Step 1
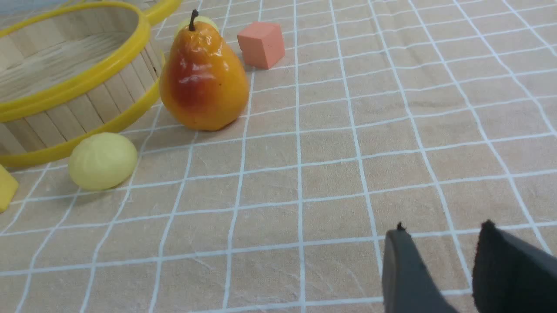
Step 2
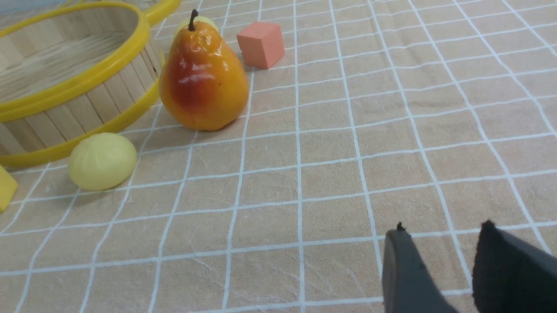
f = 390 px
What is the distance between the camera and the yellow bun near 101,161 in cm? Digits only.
31.7
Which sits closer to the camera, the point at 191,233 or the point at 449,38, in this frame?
point at 191,233
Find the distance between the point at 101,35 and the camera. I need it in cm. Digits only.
49.7
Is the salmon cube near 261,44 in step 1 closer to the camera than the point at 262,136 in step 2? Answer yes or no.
No.
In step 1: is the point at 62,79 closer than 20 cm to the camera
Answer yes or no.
No.
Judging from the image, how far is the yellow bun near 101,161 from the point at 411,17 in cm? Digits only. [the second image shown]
35.8
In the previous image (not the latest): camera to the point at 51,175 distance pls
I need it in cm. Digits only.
36.4
